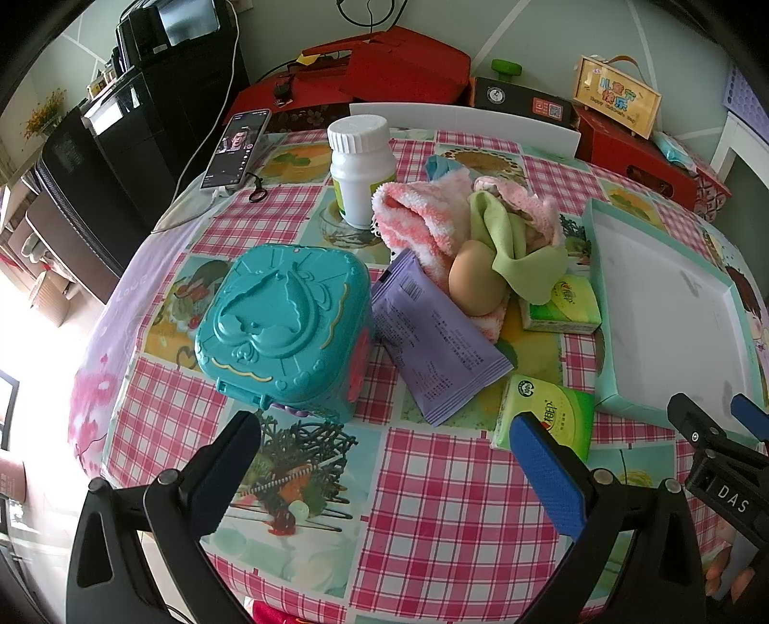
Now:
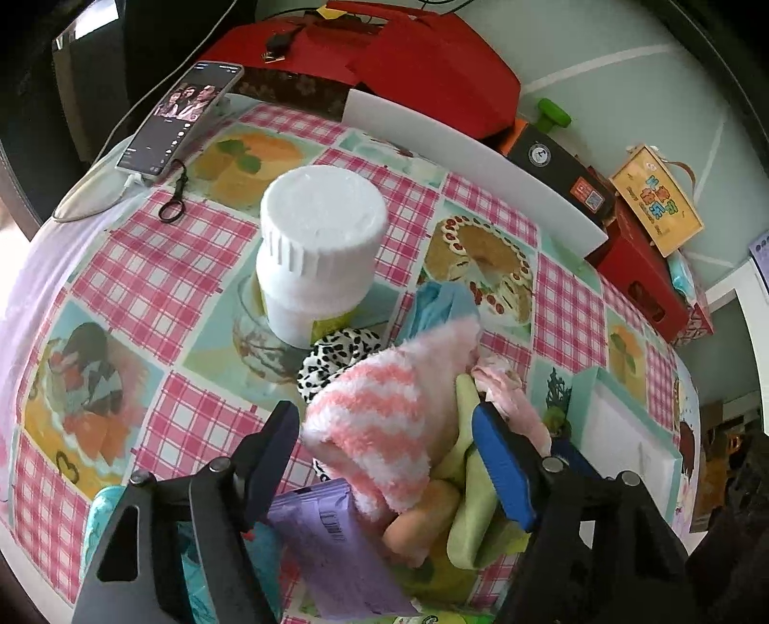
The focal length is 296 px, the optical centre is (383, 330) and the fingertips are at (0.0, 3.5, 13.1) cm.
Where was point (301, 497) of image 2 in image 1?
[385, 285]
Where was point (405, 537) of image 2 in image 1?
[463, 269]
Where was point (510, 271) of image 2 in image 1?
[502, 169]
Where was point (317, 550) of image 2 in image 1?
[405, 328]
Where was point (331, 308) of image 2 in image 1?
[377, 174]
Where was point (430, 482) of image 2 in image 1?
[467, 239]
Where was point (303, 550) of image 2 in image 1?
[396, 337]
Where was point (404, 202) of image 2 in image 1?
[412, 152]
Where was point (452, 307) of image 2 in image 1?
[448, 166]
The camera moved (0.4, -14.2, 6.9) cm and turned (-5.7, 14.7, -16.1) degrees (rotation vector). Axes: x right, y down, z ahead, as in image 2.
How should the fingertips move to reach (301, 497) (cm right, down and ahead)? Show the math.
Same point in image 1: (385, 285)
Lens distortion: too large to triangulate
Depth ≈ 12.8 cm
Right of the camera ≈ -4.1 cm
Down from the camera ≈ 8.4 cm
Offset = (right, down, depth) - fingertips = (-4.1, 8.4, 12.8) - (0.0, 3.5, 13.1) = (-4.1, 4.9, -0.3) cm
Is that point where the fingertips would close? no
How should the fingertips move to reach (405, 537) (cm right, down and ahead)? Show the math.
Same point in image 1: (463, 269)
Lens distortion: too large to triangulate
Depth ≈ 11.6 cm
Right of the camera ≈ 1.1 cm
Down from the camera ≈ 9.9 cm
Offset = (right, down, depth) - fingertips = (1.1, 9.9, 11.6) - (0.0, 3.5, 13.1) = (1.1, 6.4, -1.5) cm
Is that point where the fingertips would close? no
